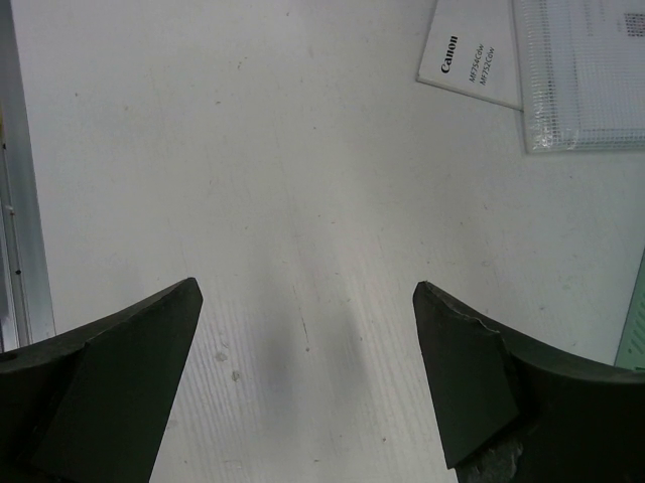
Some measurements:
<question>From where the camera is, is the booklet at pixel (469,60) the more distant one compared to the surface at (576,468)? Reply YES or NO.</question>
<answer>YES.</answer>
<question>Please tell me the depth of the surface at (89,440) as seen from the camera.</question>
<answer>Somewhere near 8.2 centimetres.</answer>
<question>distance camera the surface at (270,182)</question>
<answer>Looks like 27.3 centimetres.</answer>
